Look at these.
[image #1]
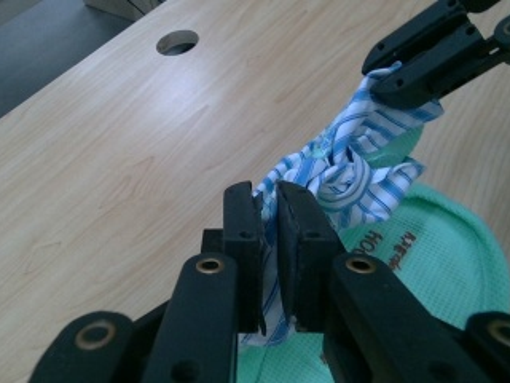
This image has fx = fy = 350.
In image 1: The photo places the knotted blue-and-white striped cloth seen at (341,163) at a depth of 5.2 inches.
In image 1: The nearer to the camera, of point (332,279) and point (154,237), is point (332,279).
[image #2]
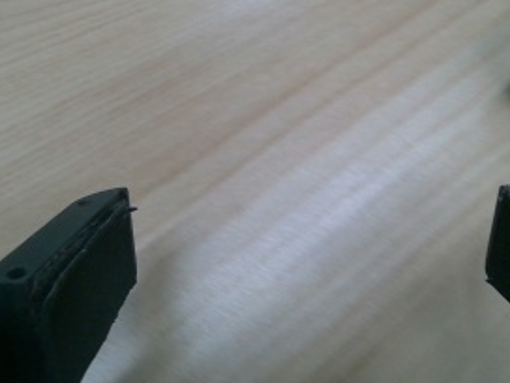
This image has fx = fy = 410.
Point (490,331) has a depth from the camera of 4.1 inches.
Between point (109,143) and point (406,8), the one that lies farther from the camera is point (406,8).
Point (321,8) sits 5.9 inches from the camera.
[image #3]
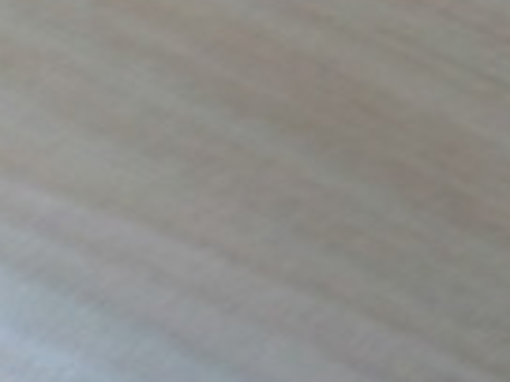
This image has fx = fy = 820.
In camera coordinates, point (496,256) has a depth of 5.2 inches.
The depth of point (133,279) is 4.9 inches.
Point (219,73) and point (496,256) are 2.2 inches apart.
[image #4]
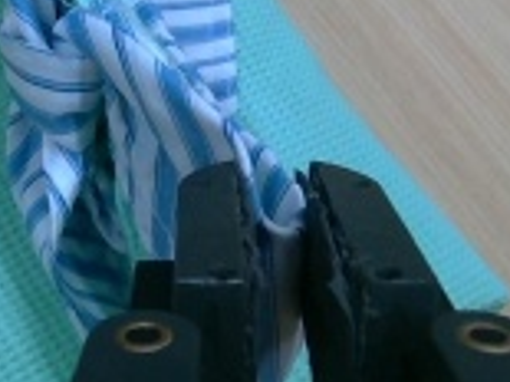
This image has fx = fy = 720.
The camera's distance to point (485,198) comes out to 8.0 inches.
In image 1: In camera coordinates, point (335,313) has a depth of 2.8 inches.
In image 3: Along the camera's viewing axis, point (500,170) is 5.5 inches out.
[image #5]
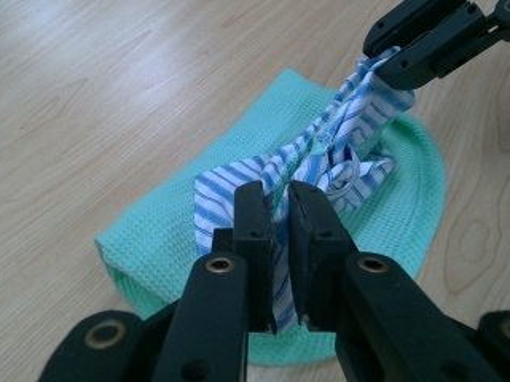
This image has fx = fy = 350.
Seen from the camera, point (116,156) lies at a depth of 8.4 inches.
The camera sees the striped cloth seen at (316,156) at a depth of 5.5 inches.
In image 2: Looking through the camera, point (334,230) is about 4.6 inches away.
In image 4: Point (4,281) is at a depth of 6.0 inches.
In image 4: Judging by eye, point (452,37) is 9.0 inches from the camera.
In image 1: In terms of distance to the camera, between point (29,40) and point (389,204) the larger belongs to point (29,40).
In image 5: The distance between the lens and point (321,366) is 5.7 inches.
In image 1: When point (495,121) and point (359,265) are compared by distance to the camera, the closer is point (359,265).
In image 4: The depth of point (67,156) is 4.1 inches.
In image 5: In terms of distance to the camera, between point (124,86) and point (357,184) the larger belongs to point (124,86).
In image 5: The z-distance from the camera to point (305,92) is 8.6 inches.
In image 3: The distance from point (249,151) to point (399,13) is 1.6 inches.
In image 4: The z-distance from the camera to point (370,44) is 8.6 inches.
